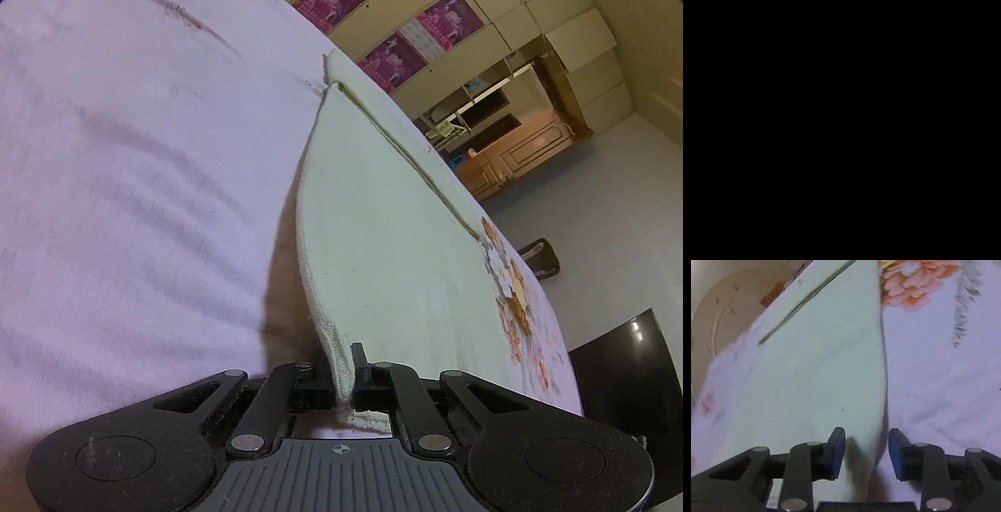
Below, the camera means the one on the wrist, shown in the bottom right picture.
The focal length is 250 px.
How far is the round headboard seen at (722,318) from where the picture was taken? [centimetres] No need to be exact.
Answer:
Maybe 168 centimetres.
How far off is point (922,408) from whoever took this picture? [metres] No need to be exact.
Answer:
It's 0.17 metres away.
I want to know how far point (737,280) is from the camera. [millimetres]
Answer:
About 1922 millimetres from the camera.
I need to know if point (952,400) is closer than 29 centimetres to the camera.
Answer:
yes
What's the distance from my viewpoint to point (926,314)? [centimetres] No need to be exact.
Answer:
I'd estimate 22 centimetres.
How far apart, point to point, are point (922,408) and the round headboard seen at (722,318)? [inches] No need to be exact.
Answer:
Just about 75 inches.
